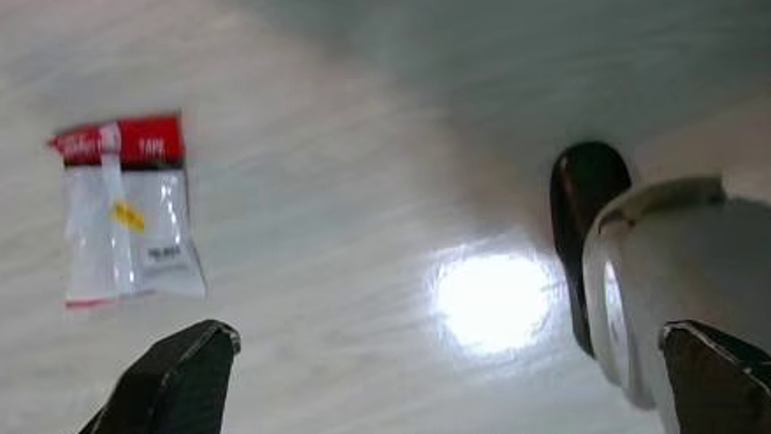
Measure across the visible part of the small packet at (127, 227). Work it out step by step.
Physical span ≈ 15.6 cm
Opposite edges: (116, 120), (135, 294)
Span in pixels = √((135 - 116)² + (294 - 120)²) = 175 px
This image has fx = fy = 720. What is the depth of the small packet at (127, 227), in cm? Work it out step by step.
Distance from the camera = focal length · physical span / span in pixels = 720 · 15.6 / 175 = 64.2 cm
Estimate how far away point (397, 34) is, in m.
0.59
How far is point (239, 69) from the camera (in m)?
0.61
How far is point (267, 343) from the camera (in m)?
0.66
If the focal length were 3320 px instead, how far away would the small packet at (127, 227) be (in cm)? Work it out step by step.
Distance from the camera = focal length · physical span / span in pixels = 3320 · 15.6 / 175 = 296.0 cm
